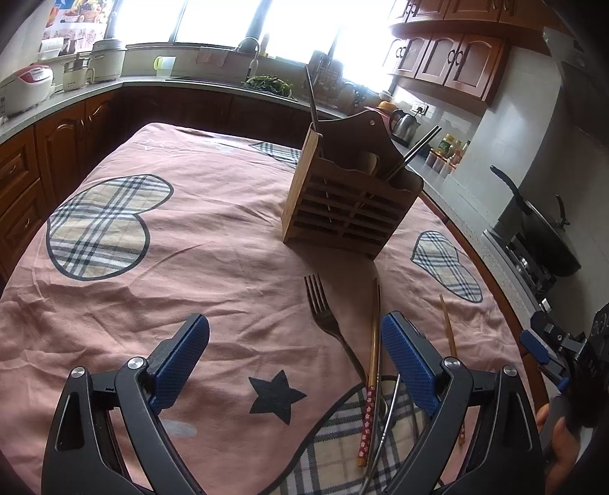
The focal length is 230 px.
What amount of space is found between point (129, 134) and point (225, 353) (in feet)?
5.014

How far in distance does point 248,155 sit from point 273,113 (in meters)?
0.896

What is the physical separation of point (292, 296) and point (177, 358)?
16.4 cm

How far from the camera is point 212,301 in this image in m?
0.197

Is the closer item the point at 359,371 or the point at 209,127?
the point at 359,371

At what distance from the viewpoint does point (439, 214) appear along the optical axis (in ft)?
2.056

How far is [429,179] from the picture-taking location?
75.8cm

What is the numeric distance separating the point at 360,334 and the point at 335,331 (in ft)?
0.096

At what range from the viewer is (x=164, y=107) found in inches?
39.65

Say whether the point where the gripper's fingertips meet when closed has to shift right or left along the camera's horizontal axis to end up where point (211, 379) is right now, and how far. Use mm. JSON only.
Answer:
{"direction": "left", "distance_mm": 60}

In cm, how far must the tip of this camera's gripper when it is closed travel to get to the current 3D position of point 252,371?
7.5

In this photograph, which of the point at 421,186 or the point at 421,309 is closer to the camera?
the point at 421,186

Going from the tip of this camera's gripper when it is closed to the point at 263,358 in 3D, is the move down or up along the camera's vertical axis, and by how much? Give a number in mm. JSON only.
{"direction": "down", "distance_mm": 53}

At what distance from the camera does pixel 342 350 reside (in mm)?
204

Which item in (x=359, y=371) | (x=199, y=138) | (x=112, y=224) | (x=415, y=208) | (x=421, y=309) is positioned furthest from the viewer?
(x=415, y=208)

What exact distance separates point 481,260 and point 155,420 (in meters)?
0.664

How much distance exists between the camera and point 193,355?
3.58 inches

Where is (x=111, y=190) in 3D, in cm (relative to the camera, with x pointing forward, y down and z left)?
(25.1, -8.4, 25.6)

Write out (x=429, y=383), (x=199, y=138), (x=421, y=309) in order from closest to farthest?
1. (x=429, y=383)
2. (x=421, y=309)
3. (x=199, y=138)

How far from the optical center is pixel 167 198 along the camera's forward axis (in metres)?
0.279

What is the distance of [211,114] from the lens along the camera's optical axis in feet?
3.630

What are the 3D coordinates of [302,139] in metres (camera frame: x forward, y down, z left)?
(1.286, -0.650, -0.053)

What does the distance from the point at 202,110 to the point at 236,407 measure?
1376 mm

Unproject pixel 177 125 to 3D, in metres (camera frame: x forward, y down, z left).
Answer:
(1.104, -0.722, 0.668)

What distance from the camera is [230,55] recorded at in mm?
1222

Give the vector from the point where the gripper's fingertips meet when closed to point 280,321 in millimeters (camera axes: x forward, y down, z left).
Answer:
(78, 30, 11)

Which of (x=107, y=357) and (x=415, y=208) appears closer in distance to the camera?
(x=107, y=357)
